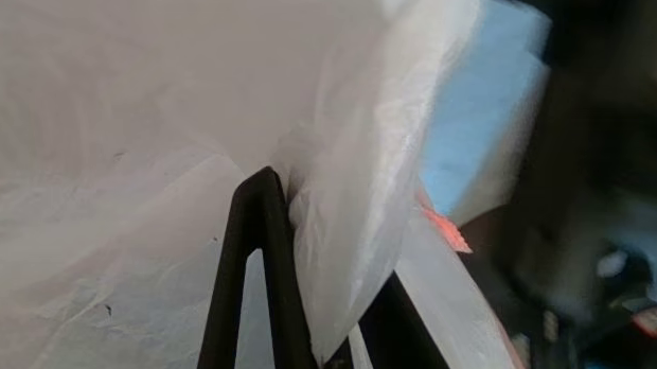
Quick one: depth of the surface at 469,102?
108.8 cm.
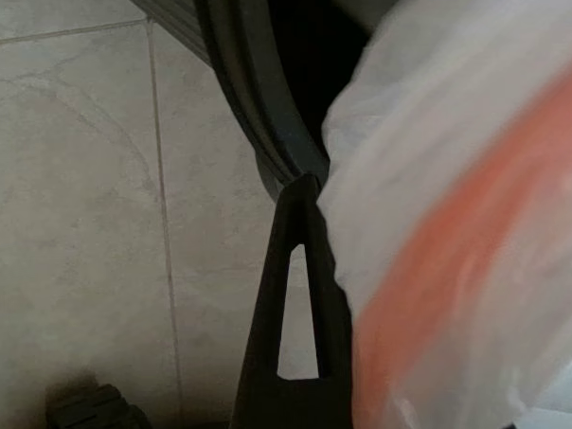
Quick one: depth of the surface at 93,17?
37.0 cm.
